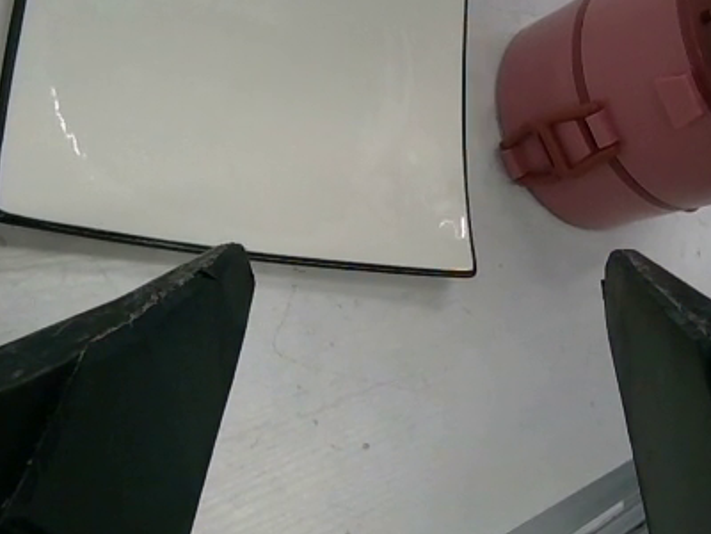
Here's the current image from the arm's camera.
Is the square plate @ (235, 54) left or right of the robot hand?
Left
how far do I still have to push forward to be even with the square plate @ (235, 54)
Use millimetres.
168 mm
